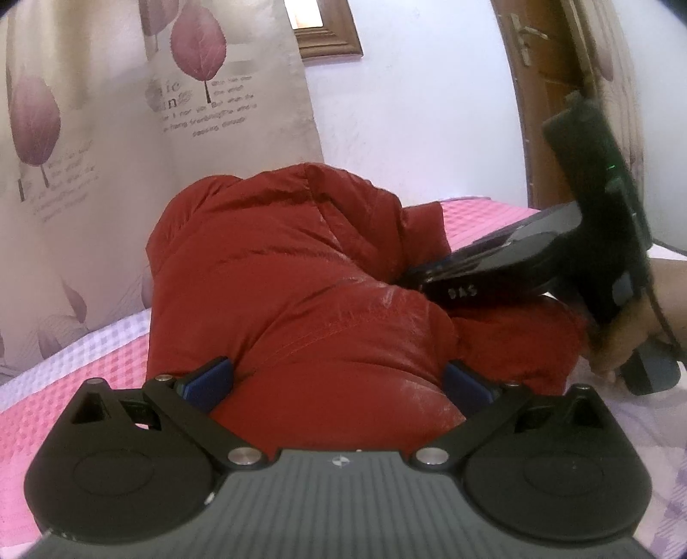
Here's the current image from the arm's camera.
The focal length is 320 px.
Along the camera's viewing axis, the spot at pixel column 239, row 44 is 35 cm out.
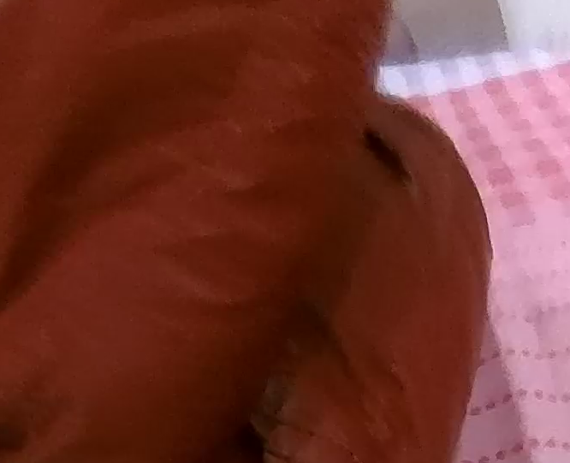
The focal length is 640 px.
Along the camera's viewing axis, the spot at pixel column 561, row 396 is 21 cm out.
